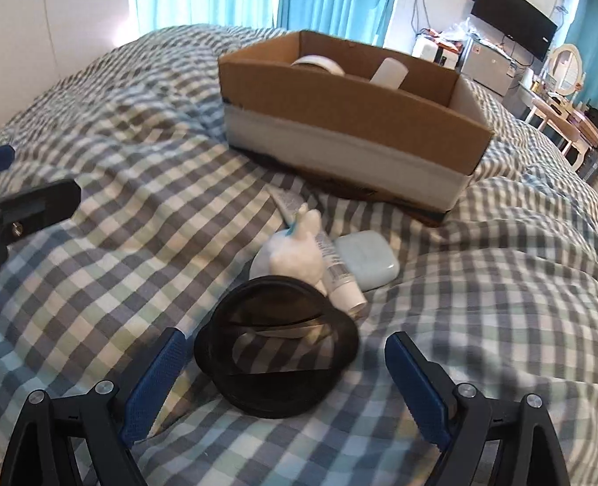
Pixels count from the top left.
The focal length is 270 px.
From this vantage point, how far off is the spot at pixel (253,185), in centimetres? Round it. Somewhere near 22 cm.
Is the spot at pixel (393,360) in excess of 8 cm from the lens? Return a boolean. True
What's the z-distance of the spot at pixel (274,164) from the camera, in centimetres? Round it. The camera is 24 cm from the spot at pixel (274,164).
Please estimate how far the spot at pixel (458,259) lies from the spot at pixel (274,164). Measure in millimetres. 175 mm or so.
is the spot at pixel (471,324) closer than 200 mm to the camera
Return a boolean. True
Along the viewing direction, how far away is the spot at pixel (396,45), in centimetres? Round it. Approximately 167 cm.
